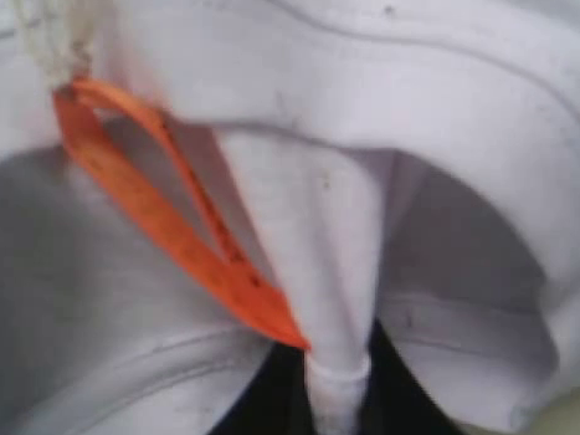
(1) How far apart, point to point, are the point at (x=391, y=122) and the point at (x=359, y=301)?
(A) 0.050 metres
(B) 0.012 metres
(C) 0.019 metres
(D) 0.031 metres
Solution: D
(2) How far apart, point to point, are the point at (x=529, y=114) and the point at (x=456, y=384)?
(A) 0.159 metres
(B) 0.099 metres
(C) 0.061 metres
Solution: C
(3) How far apart, point to point, are the point at (x=181, y=296) and the point at (x=288, y=132)?
(A) 0.047 metres
(B) 0.024 metres
(C) 0.091 metres
Solution: A
(4) Nearer to camera: the point at (x=181, y=296), or the point at (x=288, y=132)?
(A) the point at (x=288, y=132)
(B) the point at (x=181, y=296)
Solution: A
(5) Does the point at (x=359, y=301) sit beyond the 0.04 metres mark from the camera?
(A) No
(B) Yes
Solution: B
(6) depth from camera for the point at (x=456, y=384)
(A) 0.042 metres
(B) 0.075 metres
(C) 0.134 metres
Solution: C
(7) Would you say the point at (x=529, y=114) sits under 0.06 metres away from the camera?
(A) Yes
(B) No
Solution: B
